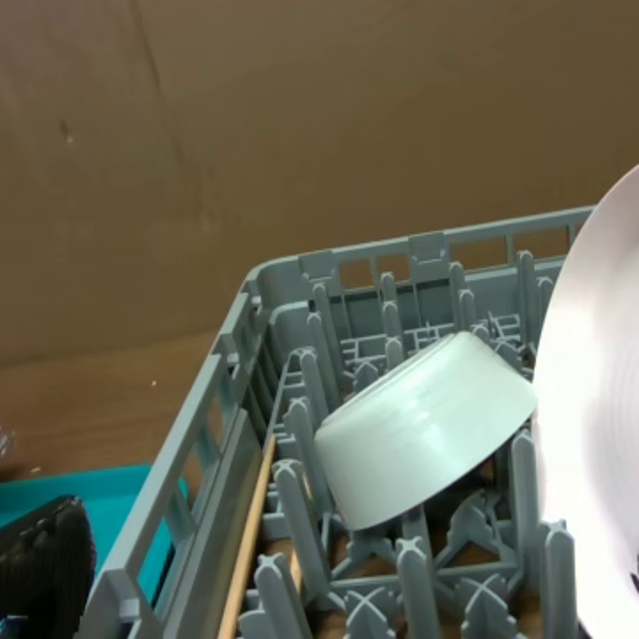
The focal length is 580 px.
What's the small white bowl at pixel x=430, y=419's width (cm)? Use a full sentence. The real width of the small white bowl at pixel x=430, y=419 is roughly 5.3 centimeters.
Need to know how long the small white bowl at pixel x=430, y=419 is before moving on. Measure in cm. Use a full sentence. The estimated length of the small white bowl at pixel x=430, y=419 is 9.9 centimeters.
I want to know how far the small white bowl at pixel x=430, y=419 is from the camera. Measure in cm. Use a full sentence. The distance from the camera to the small white bowl at pixel x=430, y=419 is 23.9 centimeters.
